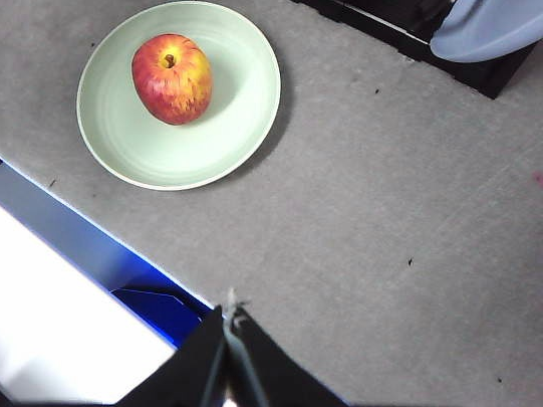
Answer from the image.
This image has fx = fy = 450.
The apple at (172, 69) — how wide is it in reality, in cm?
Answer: 6.9
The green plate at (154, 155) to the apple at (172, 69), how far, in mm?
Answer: 87
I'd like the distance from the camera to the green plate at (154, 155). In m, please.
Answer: 0.442
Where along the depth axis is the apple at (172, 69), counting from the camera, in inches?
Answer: 15.3
